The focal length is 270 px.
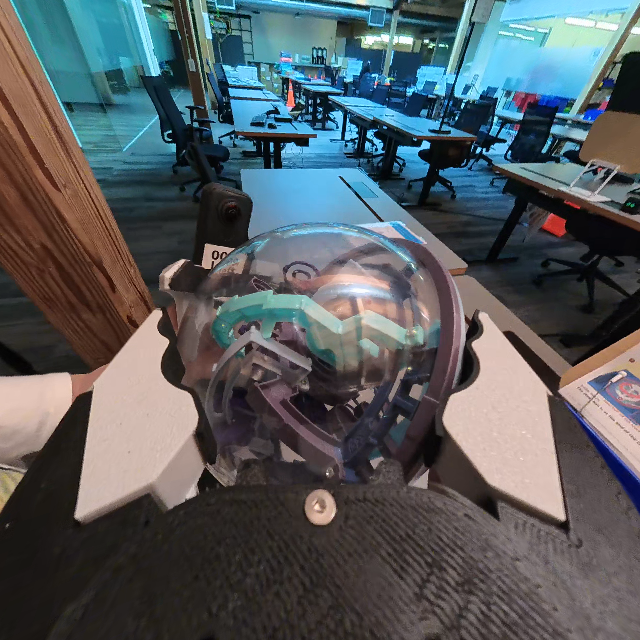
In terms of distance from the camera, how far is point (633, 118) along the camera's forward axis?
1.315 m

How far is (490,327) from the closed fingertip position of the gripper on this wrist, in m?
0.084

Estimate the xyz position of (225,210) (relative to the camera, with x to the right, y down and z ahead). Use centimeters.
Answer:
(-8.8, -10.2, 25.0)

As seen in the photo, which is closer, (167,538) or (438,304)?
(167,538)

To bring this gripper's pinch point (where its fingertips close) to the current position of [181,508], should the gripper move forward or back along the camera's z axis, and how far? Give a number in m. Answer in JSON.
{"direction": "back", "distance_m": 0.103}

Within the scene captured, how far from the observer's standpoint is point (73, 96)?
12.472 ft

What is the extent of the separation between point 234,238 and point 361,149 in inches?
201.97

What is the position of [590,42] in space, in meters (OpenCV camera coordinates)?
(4.847, -4.972, 4.817)

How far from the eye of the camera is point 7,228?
502 millimetres

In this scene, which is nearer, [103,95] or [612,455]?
[612,455]

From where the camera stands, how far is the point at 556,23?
16.266ft

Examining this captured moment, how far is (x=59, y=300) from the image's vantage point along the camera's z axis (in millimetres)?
619

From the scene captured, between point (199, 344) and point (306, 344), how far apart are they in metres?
0.050

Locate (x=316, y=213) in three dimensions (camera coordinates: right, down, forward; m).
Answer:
(-0.016, -0.490, 1.232)

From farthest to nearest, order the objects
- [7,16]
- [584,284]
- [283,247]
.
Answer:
1. [584,284]
2. [7,16]
3. [283,247]

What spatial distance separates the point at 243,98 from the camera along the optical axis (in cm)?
398.8

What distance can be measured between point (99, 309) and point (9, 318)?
5.507ft

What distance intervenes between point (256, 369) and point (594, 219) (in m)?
2.226

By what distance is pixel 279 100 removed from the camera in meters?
4.241

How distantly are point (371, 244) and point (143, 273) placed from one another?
2.408 meters

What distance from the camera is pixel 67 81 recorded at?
3.690 metres

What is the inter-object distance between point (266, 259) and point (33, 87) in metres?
0.669

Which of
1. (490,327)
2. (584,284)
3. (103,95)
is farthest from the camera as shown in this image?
(103,95)

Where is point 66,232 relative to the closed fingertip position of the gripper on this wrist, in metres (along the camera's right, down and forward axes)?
(-0.499, -0.159, 0.377)

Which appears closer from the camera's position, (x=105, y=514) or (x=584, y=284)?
(x=105, y=514)

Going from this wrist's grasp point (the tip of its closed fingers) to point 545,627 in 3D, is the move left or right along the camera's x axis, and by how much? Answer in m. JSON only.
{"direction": "right", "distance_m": 0.031}

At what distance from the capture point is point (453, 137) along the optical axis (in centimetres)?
283.1
